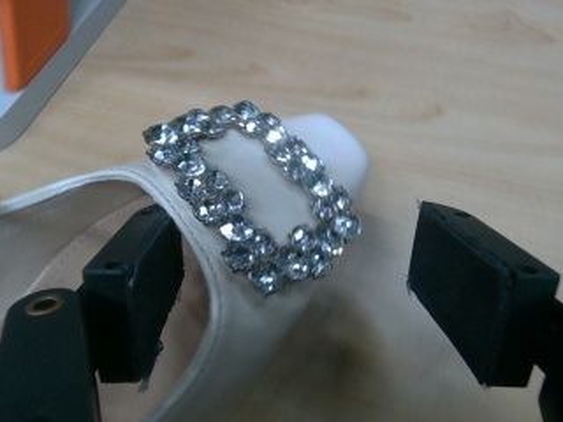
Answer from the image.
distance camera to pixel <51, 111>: 6.4 inches
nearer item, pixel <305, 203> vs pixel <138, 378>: pixel <138, 378>
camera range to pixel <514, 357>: 2.8 inches
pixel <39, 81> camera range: 6.2 inches
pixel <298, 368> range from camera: 4.7 inches
